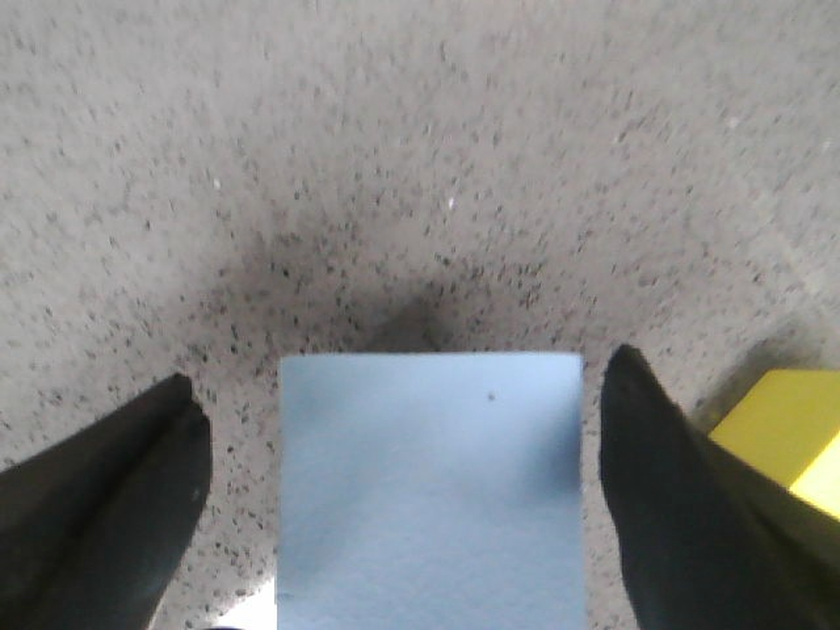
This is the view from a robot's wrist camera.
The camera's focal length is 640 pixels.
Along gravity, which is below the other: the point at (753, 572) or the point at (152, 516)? point at (152, 516)
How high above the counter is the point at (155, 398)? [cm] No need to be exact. 15
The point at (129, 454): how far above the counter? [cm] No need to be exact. 15
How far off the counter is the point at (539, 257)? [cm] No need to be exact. 0
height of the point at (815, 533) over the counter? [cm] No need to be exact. 18
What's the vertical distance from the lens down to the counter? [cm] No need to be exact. 24
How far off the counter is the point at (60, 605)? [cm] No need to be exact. 17
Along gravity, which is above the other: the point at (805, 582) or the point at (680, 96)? point at (805, 582)
